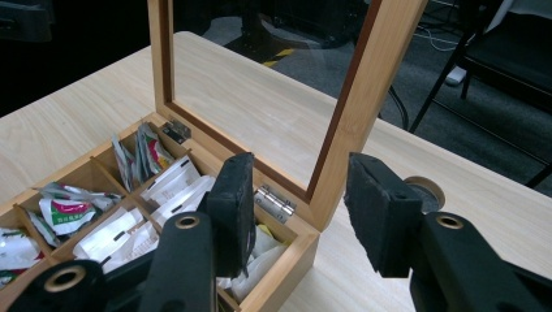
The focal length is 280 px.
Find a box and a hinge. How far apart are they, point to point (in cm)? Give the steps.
Box: at (297, 224), depth ≈ 22.7 cm
Hinge: at (271, 202), depth ≈ 24.1 cm
Gap in the image plane ≈ 2.6 cm
Depth gap = 24.1 - 22.7 = 1.4 cm
Distance = √(gap in the image plane² + depth gap²) = √(2.6² + 1.4²) = 3.0 cm
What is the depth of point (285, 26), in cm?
18.7
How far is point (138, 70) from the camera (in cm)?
50.4
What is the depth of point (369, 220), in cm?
8.1
